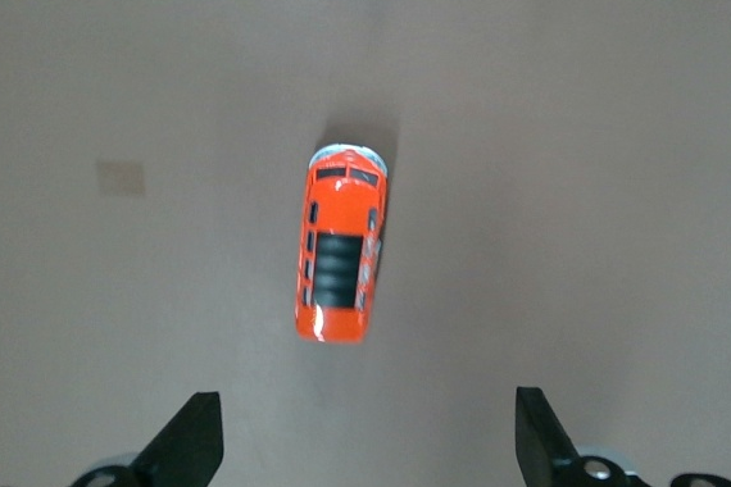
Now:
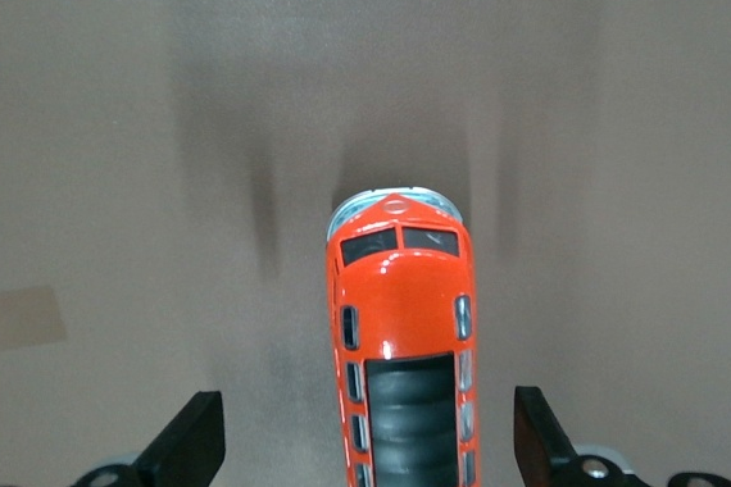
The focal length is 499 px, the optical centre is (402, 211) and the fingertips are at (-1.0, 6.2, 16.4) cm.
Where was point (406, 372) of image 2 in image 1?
[339, 240]
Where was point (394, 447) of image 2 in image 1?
[325, 279]
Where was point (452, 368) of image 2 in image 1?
[361, 244]
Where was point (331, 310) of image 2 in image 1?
[305, 204]
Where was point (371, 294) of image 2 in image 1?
[327, 198]
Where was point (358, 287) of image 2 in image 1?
[321, 193]
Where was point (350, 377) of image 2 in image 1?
[309, 238]
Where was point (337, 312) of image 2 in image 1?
[308, 204]
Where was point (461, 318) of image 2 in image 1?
[371, 220]
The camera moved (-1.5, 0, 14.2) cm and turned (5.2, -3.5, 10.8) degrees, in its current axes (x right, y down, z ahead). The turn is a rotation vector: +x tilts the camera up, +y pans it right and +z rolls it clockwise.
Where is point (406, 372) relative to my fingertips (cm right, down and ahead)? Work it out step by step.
In image 1: (339, 240)
Lens distortion: small
Corrected for the turn = (339, 240) rotated by (-5.2, 3.5, -10.8) degrees = (380, 294)
Disparity in y = 294 - 372 = -78 px
Pixels from centre = 294 - 211 = 83 px
Depth = (focal length · move down - pixels from centre · move ahead) / disparity = (499 · 0 - 83 · 14.2) / (-78) = (0 - 1178.6) / (-78) = -1178.6 / (-78) = 15.1 cm
Right of the camera = (x - centre x) · depth / focal length = (406 - 402) · 15.1 / 499 = 0.1 cm
Down from the camera = (y - centre y) · depth / focal length = (372 - 211) · 15.1 / 499 = 4.9 cm
Offset = (right, down, depth) - fingertips = (0.1, 4.9, 15.1) - (-1.0, 6.2, 16.4) = (1.1, -1.3, -1.3) cm
Between the fingers? maybe
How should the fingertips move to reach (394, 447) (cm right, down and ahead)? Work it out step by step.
In image 1: (325, 279)
Lens distortion: small
Corrected for the turn = (325, 279) rotated by (-5.2, 3.5, -10.8) degrees = (373, 336)
Disparity in y = 336 - 447 = -111 px
Pixels from centre = 336 - 211 = 125 px
Depth = (focal length · move down - pixels from centre · move ahead) / disparity = (499 · 0 - 125 · 14.2) / (-111) = (0 - 1775) / (-111) = -1775 / (-111) = 16.0 cm
Right of the camera = (x - centre x) · depth / focal length = (394 - 402) · 16.0 / 499 = -0.3 cm
Down from the camera = (y - centre y) · depth / focal length = (447 - 211) · 16.0 / 499 = 7.6 cm
Offset = (right, down, depth) - fingertips = (-0.3, 7.6, 16.0) - (-1.0, 6.2, 16.4) = (0.7, 1.4, -0.4) cm
Between the fingers? maybe
